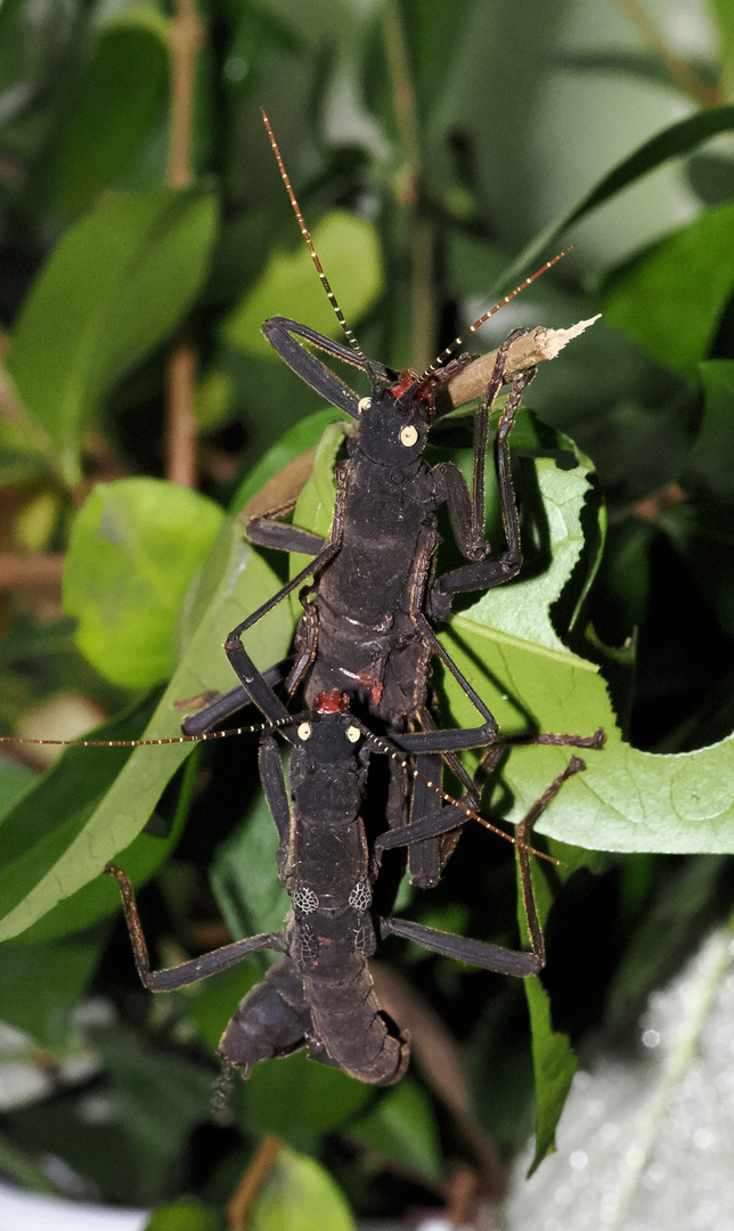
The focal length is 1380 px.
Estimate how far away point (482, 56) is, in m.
0.271
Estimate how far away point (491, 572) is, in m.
0.156
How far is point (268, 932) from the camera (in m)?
0.182
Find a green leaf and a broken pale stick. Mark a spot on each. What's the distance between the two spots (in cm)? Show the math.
Green leaf: pixel (135, 575), depth ≈ 18.3 cm
Broken pale stick: pixel (515, 359), depth ≈ 14.6 cm
Offset in the image plane ≈ 5.1 cm
Depth offset = 18.3 − 14.6 = 3.7 cm
Total distance = √(offset in the image plane² + depth offset²) = √(5.1² + 3.7²) = 6.3 cm
